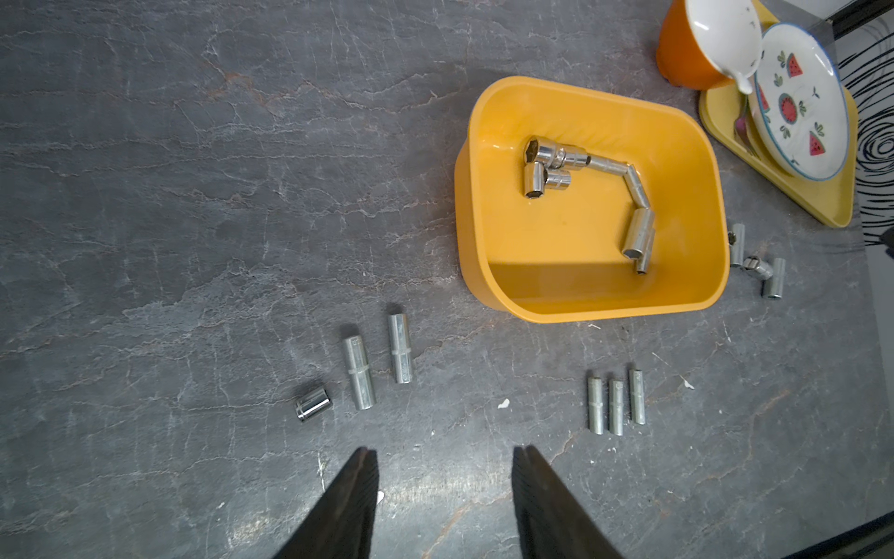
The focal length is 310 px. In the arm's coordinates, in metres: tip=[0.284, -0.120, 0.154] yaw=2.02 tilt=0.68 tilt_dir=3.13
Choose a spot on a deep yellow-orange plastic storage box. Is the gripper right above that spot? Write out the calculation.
Deep yellow-orange plastic storage box: pixel (545, 264)
Spot straight below the gripper: (377, 380)
Gap right in the image: about 0.149 m
Gap up in the image: about 0.089 m
Image right, in the arm's axes = (cos(yaw), sin(yaw)) = (cos(2.02), sin(2.02)) = (-0.434, 0.901)
Image up, in the arm's axes = (-sin(yaw), cos(yaw)) = (-0.901, -0.434)
Move = gap right * image right + gap up * image up = 0.149 * (-0.434, 0.901) + 0.089 * (-0.901, -0.434) = (-0.145, 0.096) m
New position = tip + move = (0.284, -0.120) + (-0.145, 0.096) = (0.139, -0.024) m
Length of the move = sqrt((-0.145)^2 + 0.096^2) = 0.174 m
Lined up (within 0.02 m)? 0.174 >= 0.02, so no
